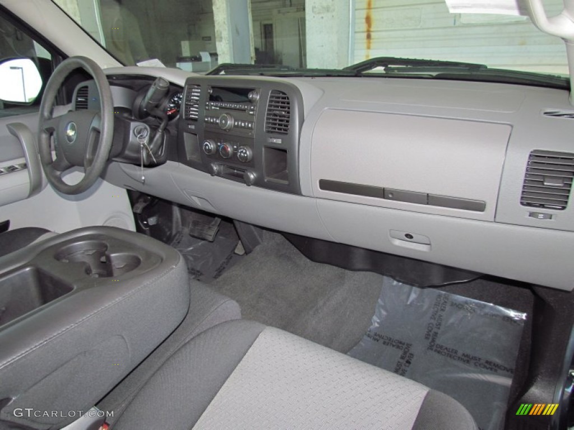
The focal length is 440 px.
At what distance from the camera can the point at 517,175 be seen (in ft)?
4.17

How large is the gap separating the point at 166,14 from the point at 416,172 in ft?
25.4

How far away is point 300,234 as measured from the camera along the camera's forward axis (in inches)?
79.3

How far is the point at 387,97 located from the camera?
1.62 meters

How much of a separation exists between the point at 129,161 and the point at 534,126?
165 cm

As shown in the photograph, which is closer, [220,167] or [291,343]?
[291,343]

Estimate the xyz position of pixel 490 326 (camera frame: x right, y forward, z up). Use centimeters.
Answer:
(94, 203, -52)

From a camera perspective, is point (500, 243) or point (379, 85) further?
point (379, 85)

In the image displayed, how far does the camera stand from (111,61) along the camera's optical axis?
96.1 inches

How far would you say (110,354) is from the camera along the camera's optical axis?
100cm

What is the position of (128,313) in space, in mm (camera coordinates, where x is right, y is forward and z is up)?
(-375, 1036, -234)

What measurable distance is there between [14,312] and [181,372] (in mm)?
520

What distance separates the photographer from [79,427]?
39.6 inches

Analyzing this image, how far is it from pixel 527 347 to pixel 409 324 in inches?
20.3

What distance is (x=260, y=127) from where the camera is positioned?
1.69m

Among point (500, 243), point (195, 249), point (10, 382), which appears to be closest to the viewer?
point (10, 382)

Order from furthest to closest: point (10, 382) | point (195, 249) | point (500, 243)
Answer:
point (195, 249), point (500, 243), point (10, 382)

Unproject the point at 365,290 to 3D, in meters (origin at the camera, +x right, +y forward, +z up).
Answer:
(0.40, 2.26, -0.39)

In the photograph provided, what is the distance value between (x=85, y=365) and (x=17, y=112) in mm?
1908

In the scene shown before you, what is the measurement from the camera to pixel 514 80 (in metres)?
1.68

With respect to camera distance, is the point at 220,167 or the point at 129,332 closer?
the point at 129,332

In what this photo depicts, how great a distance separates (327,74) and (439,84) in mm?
578

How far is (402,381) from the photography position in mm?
1020
